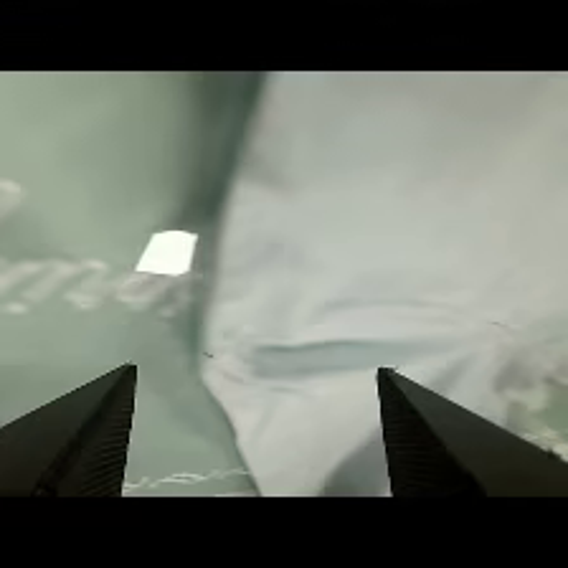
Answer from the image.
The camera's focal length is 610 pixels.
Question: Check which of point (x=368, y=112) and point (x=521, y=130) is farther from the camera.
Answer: point (x=521, y=130)

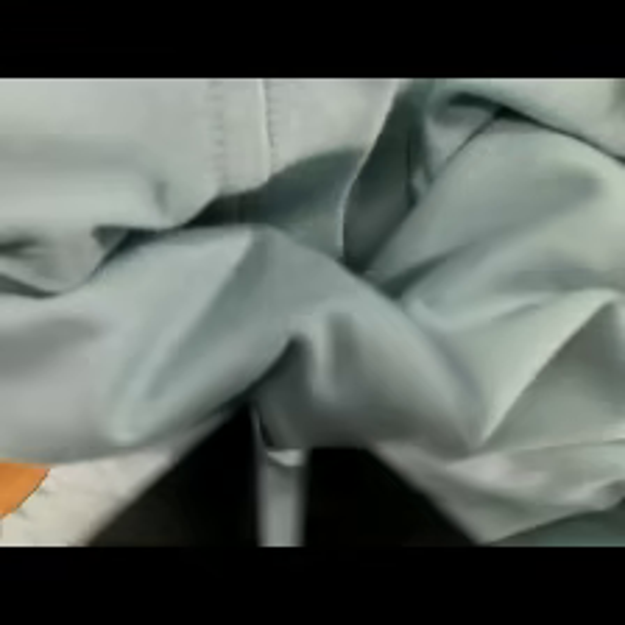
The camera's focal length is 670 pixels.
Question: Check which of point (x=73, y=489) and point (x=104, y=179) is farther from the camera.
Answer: point (x=73, y=489)

